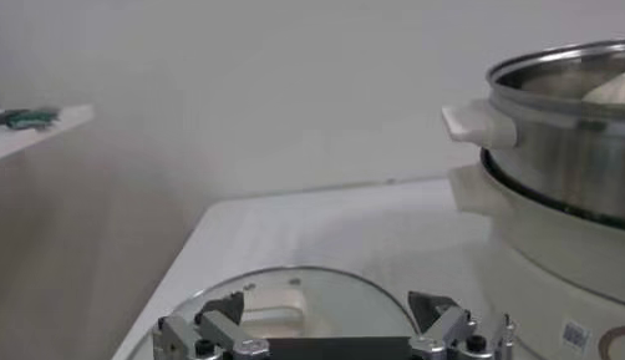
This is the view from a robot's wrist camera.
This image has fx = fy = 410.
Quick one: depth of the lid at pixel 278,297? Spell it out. Thirty-five centimetres.
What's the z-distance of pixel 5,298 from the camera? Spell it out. Eighty-six centimetres.
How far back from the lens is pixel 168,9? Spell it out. Sixty-three centimetres.
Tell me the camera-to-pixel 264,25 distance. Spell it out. Sixty-three centimetres.
